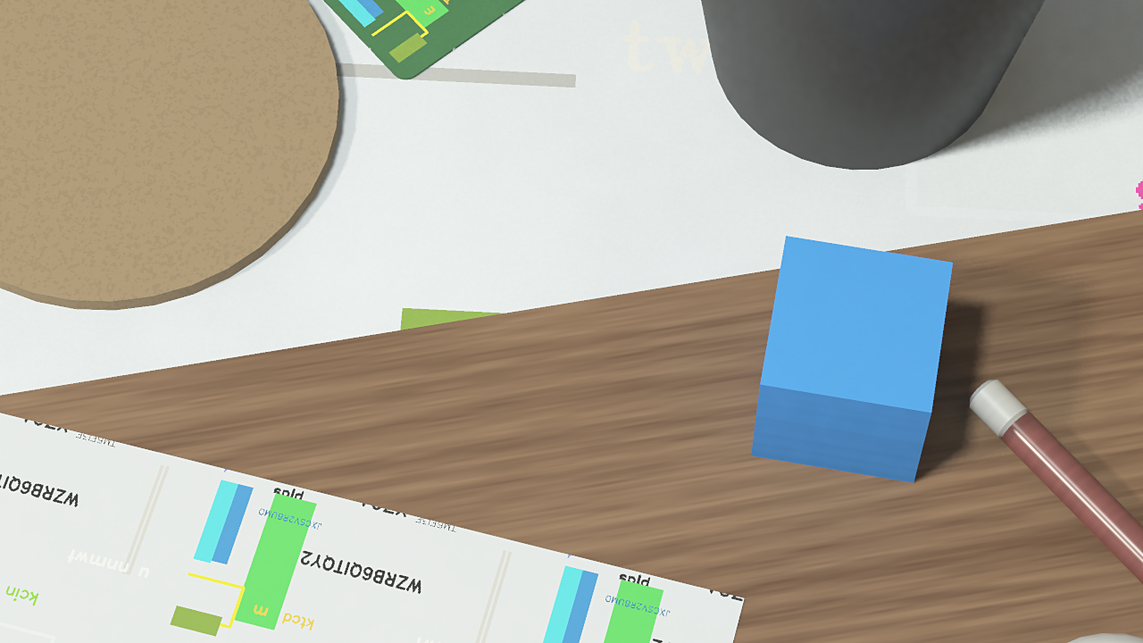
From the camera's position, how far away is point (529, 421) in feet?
1.914

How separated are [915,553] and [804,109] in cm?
9.2

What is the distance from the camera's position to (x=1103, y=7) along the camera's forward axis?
0.629 metres

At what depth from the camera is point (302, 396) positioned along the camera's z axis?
0.586 m

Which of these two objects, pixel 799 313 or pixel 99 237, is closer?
pixel 799 313

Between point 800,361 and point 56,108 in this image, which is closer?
point 800,361

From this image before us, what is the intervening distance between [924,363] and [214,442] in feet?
0.468

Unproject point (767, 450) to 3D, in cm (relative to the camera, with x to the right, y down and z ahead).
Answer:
(3.9, 2.6, 57.6)

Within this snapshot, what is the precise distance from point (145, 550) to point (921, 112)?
0.178 metres

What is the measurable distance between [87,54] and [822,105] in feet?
0.521

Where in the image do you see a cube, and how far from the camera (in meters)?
(851, 359), 0.553 meters

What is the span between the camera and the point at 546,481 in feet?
1.895

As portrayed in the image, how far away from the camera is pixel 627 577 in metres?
0.568

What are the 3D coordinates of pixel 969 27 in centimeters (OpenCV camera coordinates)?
(7.5, -5.6, 54.9)

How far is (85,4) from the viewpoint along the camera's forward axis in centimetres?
62.5

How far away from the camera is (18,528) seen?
573mm

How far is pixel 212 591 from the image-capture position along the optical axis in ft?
1.859

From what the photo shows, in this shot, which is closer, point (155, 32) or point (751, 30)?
point (751, 30)
